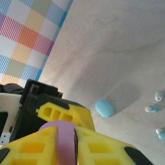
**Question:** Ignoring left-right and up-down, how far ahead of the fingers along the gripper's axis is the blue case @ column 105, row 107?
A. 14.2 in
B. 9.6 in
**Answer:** B

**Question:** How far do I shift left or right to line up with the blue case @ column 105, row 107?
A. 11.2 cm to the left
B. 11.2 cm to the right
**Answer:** B

